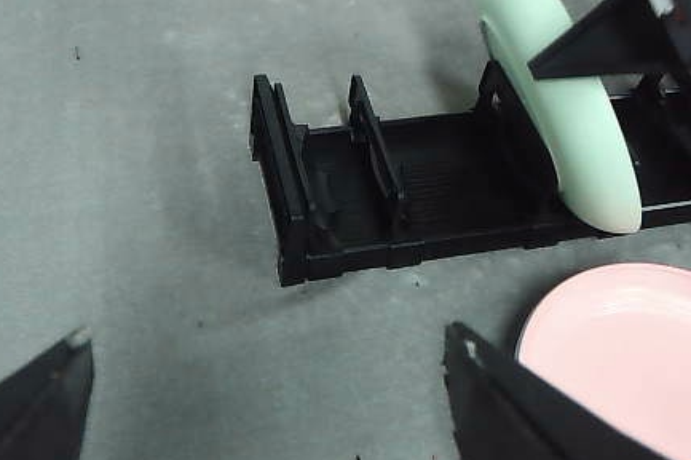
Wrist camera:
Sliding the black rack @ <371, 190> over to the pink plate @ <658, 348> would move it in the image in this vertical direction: down.
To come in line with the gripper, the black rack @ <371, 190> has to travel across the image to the left.
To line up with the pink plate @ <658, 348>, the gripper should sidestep right.
